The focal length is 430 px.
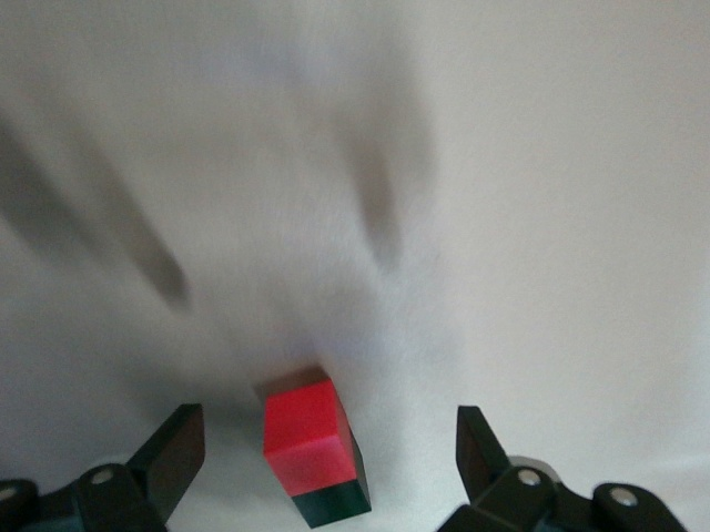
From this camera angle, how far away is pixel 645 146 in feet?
0.561

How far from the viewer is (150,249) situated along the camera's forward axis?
166mm

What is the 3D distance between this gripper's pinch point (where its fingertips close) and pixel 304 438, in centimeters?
2.4

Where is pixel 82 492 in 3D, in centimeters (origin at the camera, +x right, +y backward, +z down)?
(-6.4, -9.9, 5.1)

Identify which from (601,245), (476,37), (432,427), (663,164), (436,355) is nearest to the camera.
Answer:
(476,37)

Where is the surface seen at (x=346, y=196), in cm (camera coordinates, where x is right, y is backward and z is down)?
(-0.5, -16.6, -2.9)

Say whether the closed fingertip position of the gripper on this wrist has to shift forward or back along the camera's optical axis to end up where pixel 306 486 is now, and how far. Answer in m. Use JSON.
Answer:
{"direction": "forward", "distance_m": 0.030}

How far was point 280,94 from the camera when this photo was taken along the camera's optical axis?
0.467 ft

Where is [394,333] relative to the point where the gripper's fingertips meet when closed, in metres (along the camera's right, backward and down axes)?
(0.028, -0.044, -0.032)

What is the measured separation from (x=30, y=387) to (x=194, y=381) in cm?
7.0

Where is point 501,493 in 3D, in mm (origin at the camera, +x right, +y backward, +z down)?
(33, -99, 52)

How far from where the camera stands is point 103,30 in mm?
126

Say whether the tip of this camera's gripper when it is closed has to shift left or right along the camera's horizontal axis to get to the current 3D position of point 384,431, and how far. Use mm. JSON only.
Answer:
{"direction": "right", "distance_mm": 25}

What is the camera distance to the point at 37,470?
0.220 m

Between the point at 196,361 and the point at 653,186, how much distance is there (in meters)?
0.216

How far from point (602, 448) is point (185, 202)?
303 mm

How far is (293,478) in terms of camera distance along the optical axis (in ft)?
0.620

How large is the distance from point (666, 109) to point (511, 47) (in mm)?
70

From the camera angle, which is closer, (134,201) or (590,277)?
(134,201)

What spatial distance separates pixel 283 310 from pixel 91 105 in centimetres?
10.3

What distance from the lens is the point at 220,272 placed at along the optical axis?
176mm

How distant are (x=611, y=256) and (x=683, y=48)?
0.287 ft

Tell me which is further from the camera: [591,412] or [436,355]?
[591,412]

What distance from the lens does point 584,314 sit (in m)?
0.219

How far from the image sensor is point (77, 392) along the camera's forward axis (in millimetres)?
197

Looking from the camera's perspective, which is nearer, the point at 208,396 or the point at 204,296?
the point at 204,296

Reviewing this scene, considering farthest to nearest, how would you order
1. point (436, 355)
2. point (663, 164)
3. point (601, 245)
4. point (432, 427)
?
point (432, 427) → point (436, 355) → point (601, 245) → point (663, 164)
